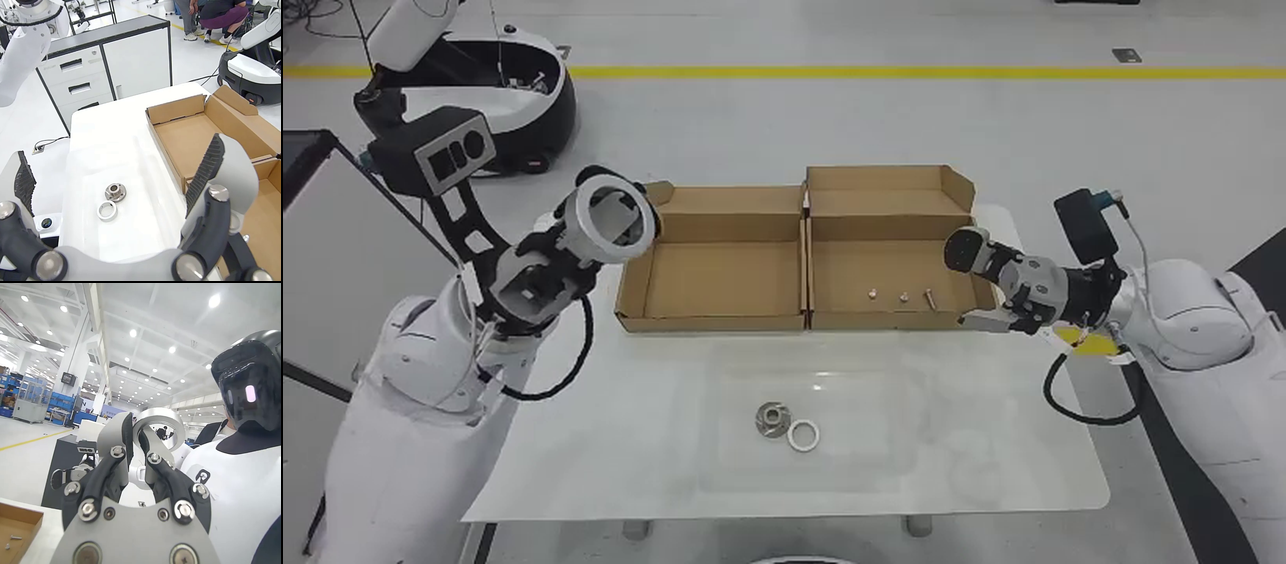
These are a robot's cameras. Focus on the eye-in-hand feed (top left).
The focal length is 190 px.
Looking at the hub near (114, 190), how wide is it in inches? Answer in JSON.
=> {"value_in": 2.0}
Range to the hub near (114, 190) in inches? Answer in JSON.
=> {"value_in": 19.1}
